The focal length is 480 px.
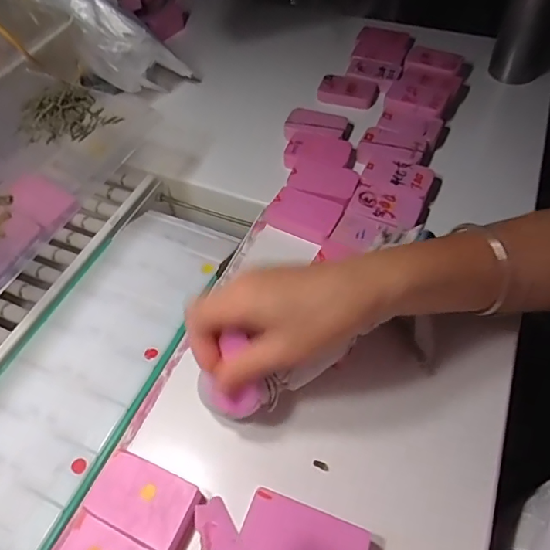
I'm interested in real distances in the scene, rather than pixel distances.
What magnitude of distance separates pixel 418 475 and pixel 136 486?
19.7cm

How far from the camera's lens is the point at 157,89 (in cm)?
63.2

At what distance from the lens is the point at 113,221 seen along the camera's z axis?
497 mm

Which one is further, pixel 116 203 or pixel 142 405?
pixel 116 203

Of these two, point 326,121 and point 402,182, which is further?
point 326,121

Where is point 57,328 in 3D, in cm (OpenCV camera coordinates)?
(-18.9, 4.6, 42.0)

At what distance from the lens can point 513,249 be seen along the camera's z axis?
0.330 meters

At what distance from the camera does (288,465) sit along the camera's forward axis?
1.167 feet

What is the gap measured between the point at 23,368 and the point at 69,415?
0.205 ft

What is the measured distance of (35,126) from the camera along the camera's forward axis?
0.418 m

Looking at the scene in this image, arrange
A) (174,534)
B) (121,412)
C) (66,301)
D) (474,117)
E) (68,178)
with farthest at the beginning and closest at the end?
(474,117) → (68,178) → (66,301) → (121,412) → (174,534)

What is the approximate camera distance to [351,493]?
1.136 ft

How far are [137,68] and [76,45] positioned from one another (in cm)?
7.0

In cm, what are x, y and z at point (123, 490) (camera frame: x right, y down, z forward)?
(-10.2, 14.5, 33.2)

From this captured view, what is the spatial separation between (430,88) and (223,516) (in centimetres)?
53.9

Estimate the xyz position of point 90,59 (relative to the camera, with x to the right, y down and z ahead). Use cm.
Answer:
(-21.7, -25.5, 55.4)

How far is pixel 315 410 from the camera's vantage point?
376mm

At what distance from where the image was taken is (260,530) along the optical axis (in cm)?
31.3

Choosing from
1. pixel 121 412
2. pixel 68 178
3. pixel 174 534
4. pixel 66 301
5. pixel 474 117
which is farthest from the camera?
pixel 474 117

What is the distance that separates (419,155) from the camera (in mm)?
520

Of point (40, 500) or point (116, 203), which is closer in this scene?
point (40, 500)

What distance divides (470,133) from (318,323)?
49.7cm

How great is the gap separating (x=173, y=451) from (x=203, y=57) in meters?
0.561
